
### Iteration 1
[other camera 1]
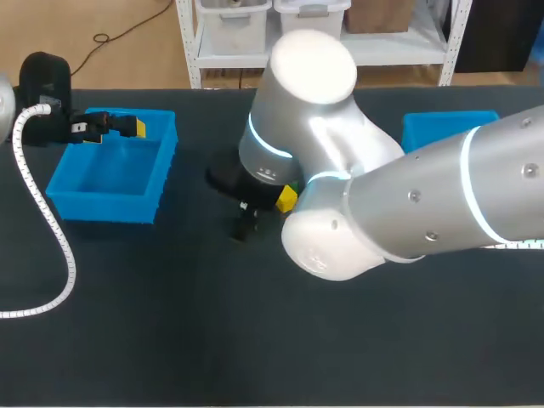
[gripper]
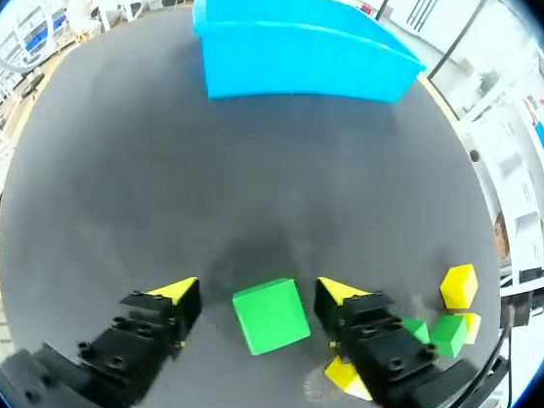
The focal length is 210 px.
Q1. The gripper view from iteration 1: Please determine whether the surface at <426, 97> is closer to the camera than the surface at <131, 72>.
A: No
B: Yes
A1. A


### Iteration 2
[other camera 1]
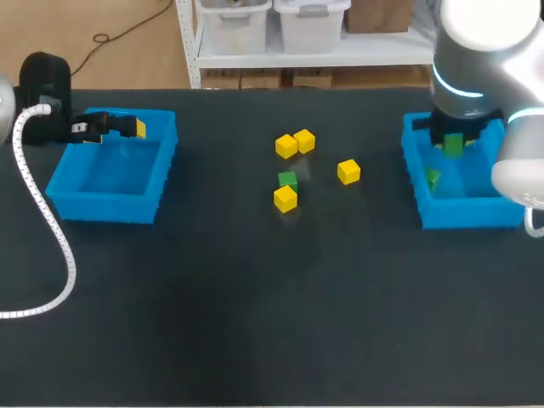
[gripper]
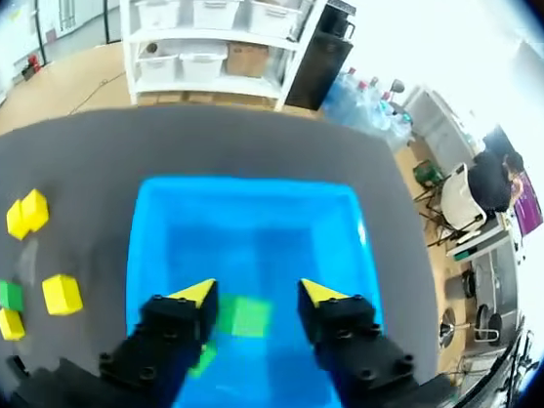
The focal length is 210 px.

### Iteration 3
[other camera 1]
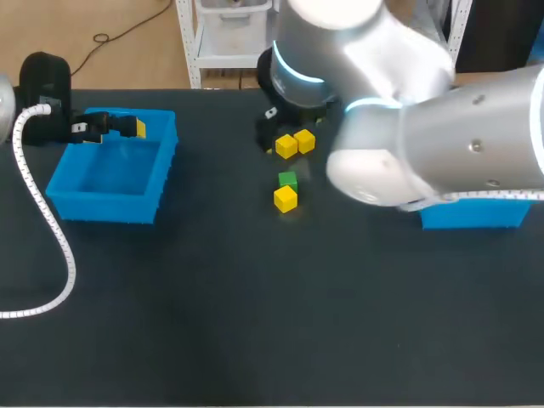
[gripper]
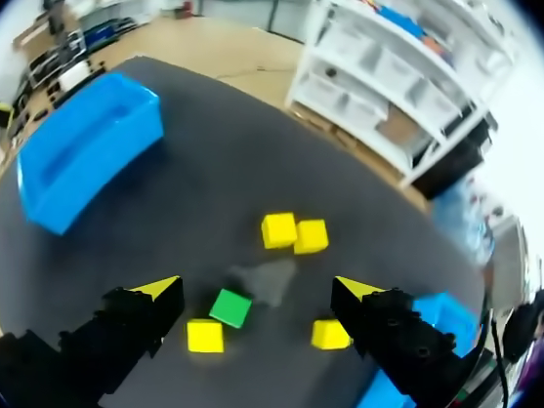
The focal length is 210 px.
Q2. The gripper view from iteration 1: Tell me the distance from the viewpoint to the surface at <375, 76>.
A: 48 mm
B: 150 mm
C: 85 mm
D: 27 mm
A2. B

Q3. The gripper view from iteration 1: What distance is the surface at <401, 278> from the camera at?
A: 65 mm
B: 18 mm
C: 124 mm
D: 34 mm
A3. C

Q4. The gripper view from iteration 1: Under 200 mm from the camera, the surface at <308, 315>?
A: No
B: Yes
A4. B

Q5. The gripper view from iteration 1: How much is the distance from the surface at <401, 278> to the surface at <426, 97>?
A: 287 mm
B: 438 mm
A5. A

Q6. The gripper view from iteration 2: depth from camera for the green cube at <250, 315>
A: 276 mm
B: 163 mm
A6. B

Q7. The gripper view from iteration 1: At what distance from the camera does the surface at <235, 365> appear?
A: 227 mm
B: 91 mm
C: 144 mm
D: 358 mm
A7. B

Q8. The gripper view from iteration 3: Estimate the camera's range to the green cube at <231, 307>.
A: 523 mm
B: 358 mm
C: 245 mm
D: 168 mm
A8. D

